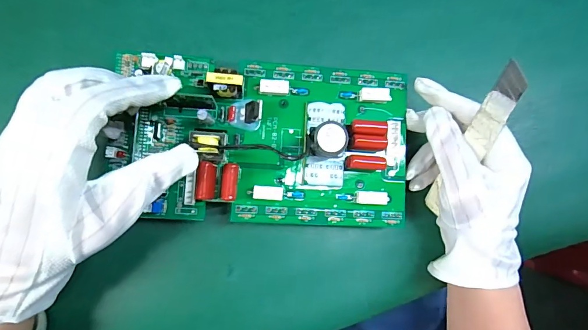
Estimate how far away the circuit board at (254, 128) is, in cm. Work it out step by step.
Endpoints: (103, 132), (406, 148)
Real size ≈ 22.5 cm
Size in the image = √((406 − 103)² + (148 − 132)²) = 303 px
Focal length ≈ 370 px
Distance = focal length × real size / size in the image = 370 × 22.5 / 303 = 27.5 cm
